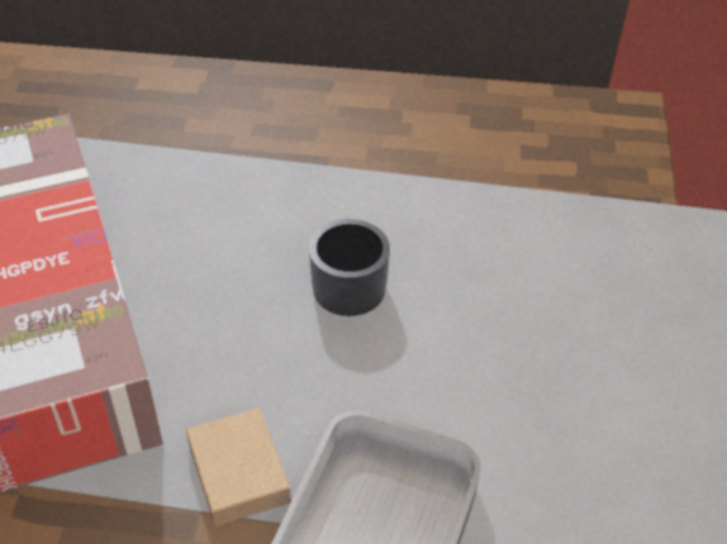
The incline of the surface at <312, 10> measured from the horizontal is 90 deg.
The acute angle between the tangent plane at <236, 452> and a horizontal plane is 0 deg.
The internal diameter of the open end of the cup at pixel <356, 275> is 4.1 cm.
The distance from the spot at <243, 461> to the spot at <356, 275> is 13.3 cm.
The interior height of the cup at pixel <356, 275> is 3.6 cm.
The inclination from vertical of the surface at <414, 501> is 90 deg.
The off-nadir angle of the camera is 43 deg.
